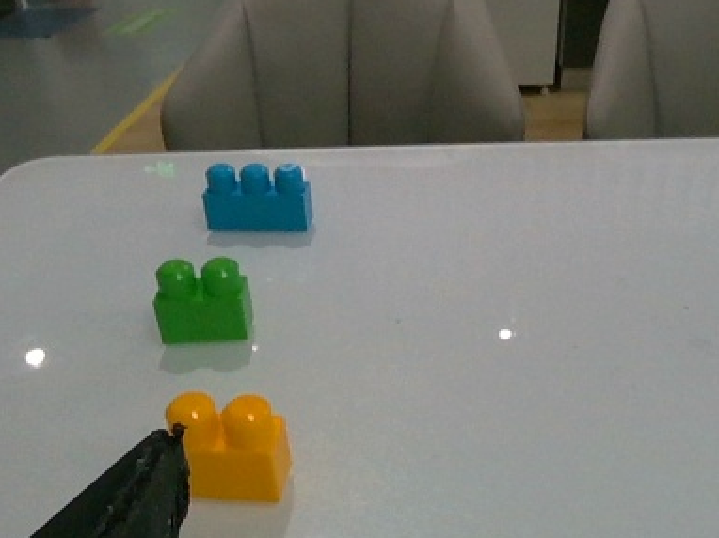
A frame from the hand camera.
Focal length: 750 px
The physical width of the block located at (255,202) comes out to 62 mm.
